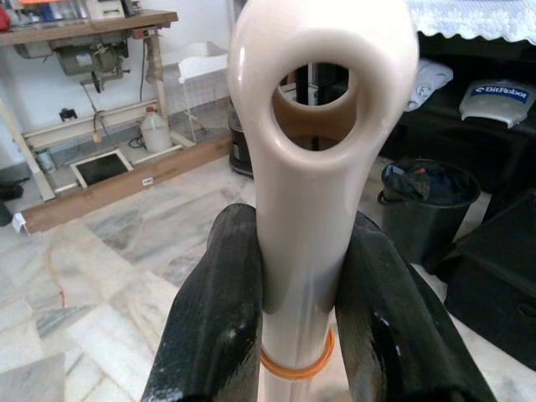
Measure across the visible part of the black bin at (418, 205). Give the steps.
Actual size ≈ 24.6 cm
Edges: (383, 184), (457, 228)
Size in the image = √((457 - 383)² + (228 - 184)²) = 86 px
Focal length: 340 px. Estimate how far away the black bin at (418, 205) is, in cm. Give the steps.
Distance = focal length × actual size / size in the image = 340 × 24.6 / 86 = 97.3 cm
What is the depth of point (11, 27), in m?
1.249
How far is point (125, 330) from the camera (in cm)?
95.0
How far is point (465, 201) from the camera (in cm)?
94.1
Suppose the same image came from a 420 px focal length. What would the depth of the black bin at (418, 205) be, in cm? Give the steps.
Distance = focal length × actual size / size in the image = 420 × 24.6 / 86 = 120.1 cm
